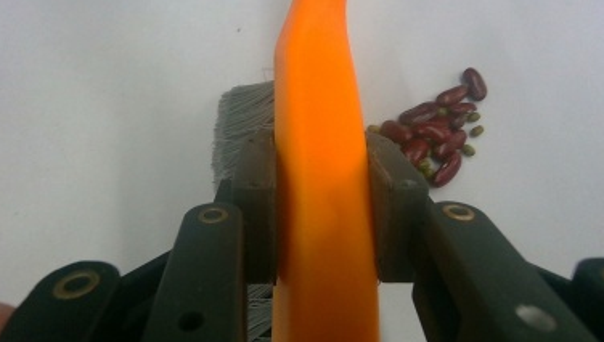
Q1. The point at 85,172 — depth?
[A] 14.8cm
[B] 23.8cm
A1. A

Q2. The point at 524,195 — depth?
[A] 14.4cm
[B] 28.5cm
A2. A

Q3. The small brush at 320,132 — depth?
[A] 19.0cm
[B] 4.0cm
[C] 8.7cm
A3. C

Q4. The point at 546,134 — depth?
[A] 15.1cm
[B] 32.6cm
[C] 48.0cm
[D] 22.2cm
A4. A

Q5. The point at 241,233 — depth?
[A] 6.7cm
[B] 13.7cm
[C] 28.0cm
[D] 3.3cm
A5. A

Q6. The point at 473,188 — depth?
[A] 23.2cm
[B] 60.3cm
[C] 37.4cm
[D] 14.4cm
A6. D

